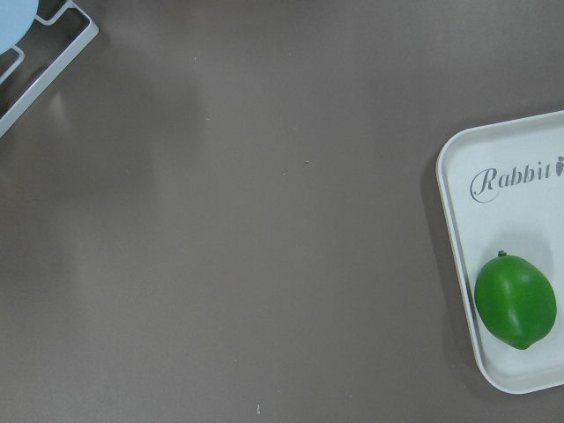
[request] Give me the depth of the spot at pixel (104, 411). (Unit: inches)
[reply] 13.0 in
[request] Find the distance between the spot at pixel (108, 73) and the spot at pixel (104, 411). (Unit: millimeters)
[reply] 278 mm
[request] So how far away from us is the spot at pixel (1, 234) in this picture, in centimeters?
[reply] 33.3 cm
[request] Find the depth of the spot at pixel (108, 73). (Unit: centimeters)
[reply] 34.2 cm
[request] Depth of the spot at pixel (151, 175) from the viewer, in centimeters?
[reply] 34.0 cm
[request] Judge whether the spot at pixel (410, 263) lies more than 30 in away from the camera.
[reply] No
